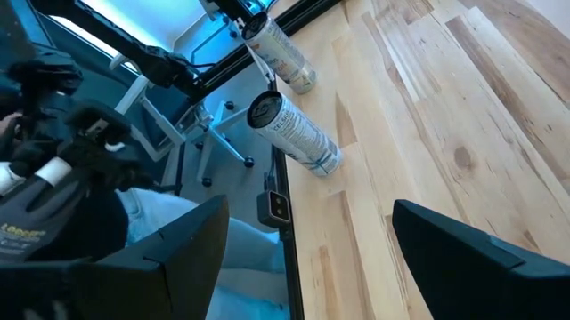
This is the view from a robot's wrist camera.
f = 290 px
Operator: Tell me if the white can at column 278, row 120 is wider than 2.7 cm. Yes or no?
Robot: Yes
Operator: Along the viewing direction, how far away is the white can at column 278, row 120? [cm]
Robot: Looks like 34.4 cm.
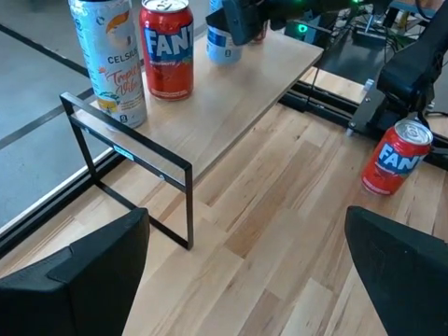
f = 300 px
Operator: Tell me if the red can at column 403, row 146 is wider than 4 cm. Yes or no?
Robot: Yes
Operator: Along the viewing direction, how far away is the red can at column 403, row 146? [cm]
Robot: Looks like 44.4 cm.
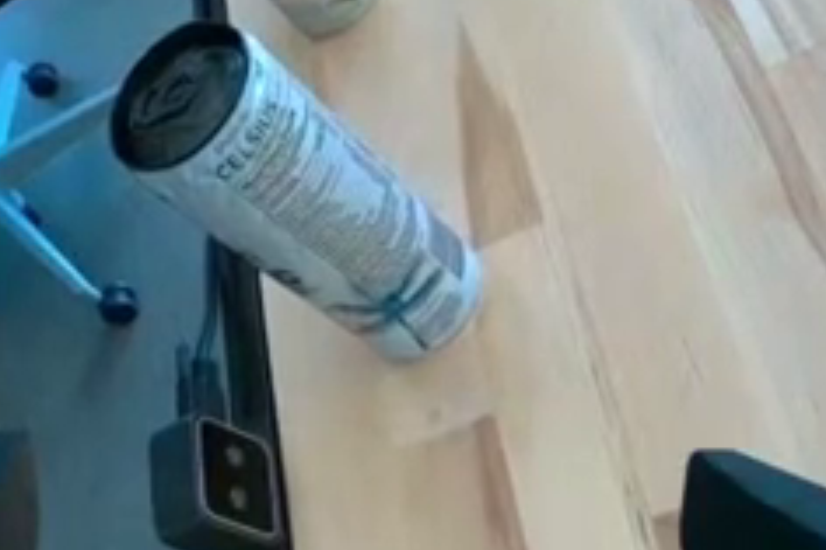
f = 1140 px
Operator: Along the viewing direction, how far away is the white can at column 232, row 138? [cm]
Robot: Looks like 34.4 cm.
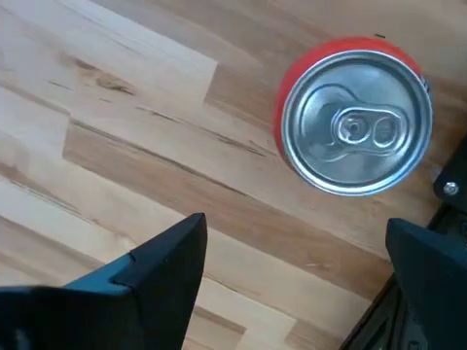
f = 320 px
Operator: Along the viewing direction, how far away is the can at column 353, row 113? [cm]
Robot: Looks like 11.7 cm.
